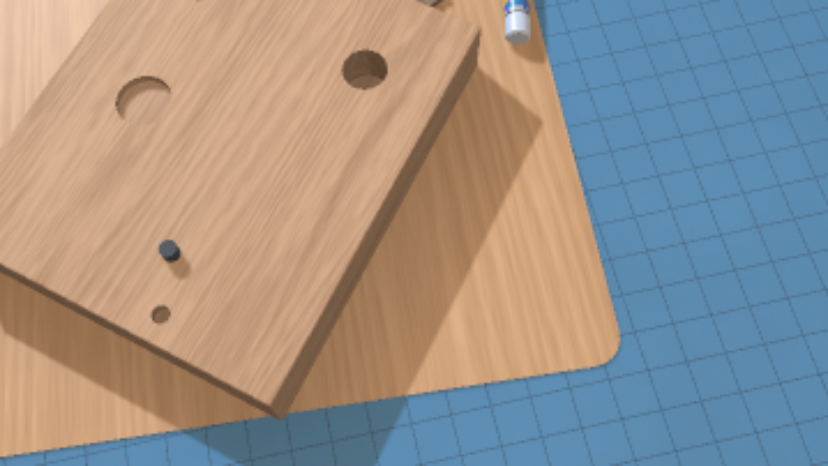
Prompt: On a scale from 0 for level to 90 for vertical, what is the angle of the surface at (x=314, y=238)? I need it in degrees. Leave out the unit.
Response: 0

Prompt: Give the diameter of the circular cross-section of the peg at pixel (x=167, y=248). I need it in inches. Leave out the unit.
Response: 0.3

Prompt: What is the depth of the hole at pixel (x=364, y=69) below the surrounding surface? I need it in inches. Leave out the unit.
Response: 0.8

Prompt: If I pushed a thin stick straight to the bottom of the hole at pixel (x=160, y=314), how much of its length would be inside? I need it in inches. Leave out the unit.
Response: 0.2

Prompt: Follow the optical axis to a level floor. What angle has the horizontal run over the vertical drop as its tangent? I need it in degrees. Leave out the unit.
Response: 22

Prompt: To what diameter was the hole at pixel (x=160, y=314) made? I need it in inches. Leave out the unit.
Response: 0.3

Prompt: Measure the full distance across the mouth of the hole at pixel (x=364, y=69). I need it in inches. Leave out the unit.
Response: 0.7

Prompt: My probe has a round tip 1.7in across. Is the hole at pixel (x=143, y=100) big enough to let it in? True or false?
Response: False

